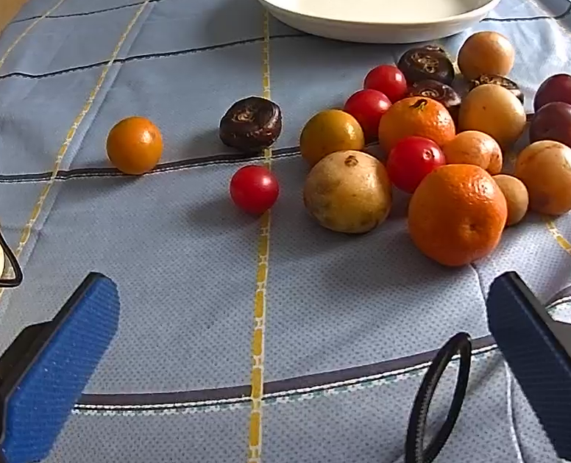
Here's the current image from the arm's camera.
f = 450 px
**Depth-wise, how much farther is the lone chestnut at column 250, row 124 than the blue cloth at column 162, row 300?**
6.4 centimeters

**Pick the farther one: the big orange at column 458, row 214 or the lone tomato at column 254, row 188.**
the lone tomato

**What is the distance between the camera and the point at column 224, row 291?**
21.6 centimeters

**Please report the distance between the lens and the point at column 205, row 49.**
39.4 centimeters

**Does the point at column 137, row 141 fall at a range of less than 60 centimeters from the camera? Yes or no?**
yes

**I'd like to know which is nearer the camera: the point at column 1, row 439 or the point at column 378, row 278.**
the point at column 1, row 439

